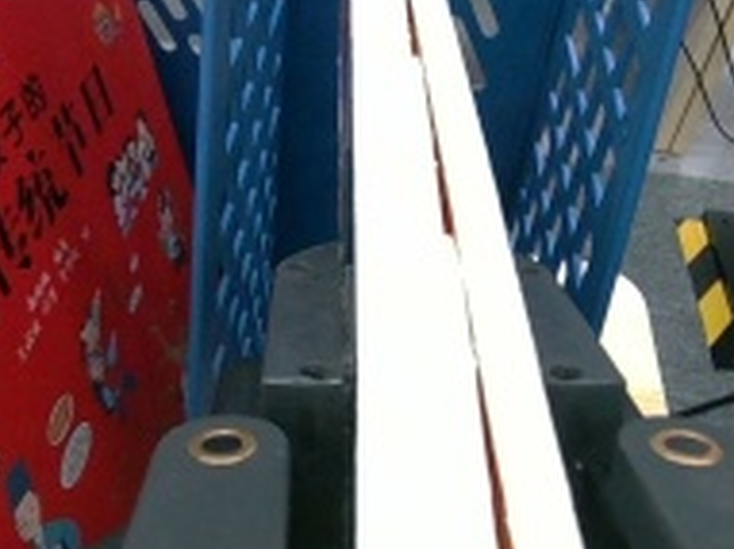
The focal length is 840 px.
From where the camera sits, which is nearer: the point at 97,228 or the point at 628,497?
the point at 628,497

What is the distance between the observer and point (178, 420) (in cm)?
26.1

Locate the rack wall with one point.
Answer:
(259, 51)

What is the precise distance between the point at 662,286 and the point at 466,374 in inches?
52.15

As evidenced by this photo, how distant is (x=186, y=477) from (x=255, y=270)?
0.187 m

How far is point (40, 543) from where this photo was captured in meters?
0.180

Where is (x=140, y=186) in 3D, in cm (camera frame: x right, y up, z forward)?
(-6.5, 2.5, 23.6)

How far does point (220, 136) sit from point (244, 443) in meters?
0.111

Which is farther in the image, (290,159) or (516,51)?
(290,159)

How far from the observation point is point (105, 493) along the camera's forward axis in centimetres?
21.1

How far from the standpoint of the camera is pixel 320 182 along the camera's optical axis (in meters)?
0.297

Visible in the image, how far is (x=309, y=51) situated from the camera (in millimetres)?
265

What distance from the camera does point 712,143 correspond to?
1601mm

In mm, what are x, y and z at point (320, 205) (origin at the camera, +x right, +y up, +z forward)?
(-17, 25, 304)

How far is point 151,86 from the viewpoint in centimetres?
24.5

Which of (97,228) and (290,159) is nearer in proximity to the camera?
(97,228)

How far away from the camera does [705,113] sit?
1581 mm

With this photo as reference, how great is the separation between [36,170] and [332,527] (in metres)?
0.130
